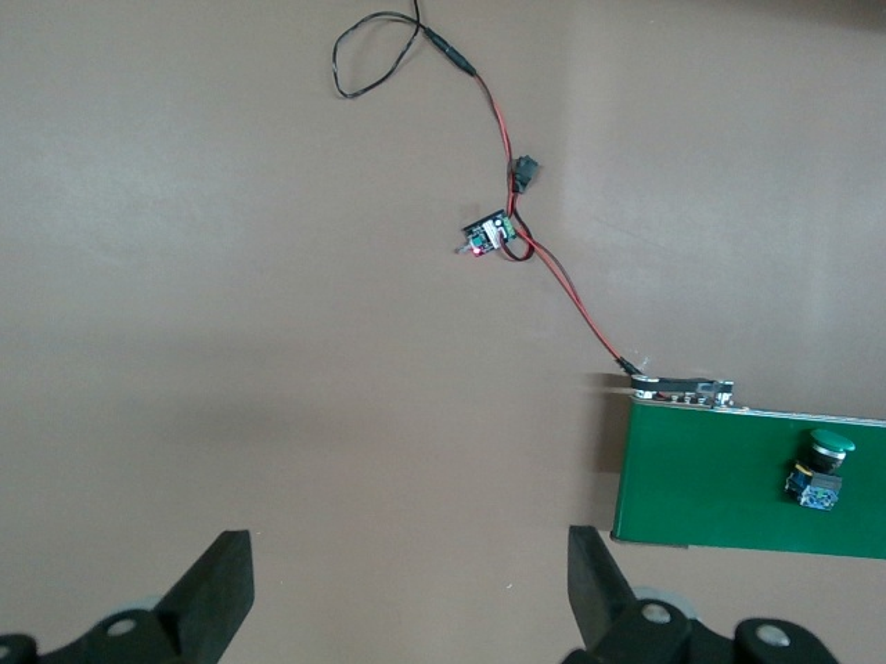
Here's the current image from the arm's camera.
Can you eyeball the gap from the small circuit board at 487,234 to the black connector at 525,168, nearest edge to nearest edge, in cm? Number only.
2.6
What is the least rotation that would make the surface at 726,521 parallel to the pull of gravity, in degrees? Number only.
88
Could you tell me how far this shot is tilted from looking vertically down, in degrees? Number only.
6
